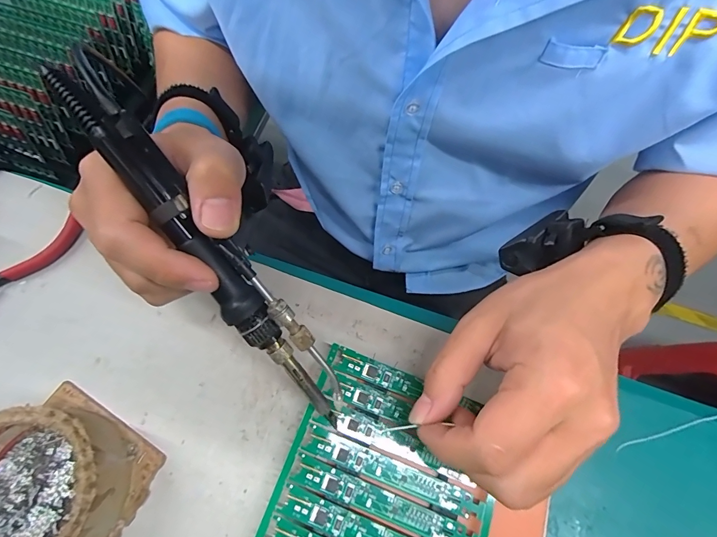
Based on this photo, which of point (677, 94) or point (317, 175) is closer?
point (677, 94)

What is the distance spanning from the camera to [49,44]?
0.56 meters

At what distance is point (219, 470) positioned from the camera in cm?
22.5

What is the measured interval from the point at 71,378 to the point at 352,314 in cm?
19.2

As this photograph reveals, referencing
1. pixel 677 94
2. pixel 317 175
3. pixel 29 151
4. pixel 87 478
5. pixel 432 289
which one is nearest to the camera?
pixel 87 478

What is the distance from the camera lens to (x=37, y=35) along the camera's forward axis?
1.838 feet

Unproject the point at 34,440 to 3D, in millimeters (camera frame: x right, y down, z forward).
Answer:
(-198, 105, 220)

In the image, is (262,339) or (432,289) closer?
(262,339)

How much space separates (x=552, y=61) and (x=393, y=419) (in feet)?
0.77

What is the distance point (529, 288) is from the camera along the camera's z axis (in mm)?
199

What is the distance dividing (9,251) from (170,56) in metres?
0.20

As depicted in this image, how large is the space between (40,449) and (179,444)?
0.268ft

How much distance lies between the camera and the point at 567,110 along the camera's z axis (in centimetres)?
24.4

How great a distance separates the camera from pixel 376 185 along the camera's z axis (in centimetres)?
35.8

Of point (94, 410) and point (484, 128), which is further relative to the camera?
point (484, 128)

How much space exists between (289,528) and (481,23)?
28.7 centimetres

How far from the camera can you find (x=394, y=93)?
0.28 meters

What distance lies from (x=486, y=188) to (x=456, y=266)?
0.14m

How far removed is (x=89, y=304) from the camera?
25.8 cm

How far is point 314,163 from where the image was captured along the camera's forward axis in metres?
0.36

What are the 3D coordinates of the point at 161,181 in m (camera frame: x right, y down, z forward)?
(-0.089, -0.039, 0.164)

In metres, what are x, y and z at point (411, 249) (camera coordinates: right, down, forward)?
(0.061, -0.022, 0.432)

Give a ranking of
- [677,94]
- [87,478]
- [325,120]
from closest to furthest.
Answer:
[87,478]
[677,94]
[325,120]
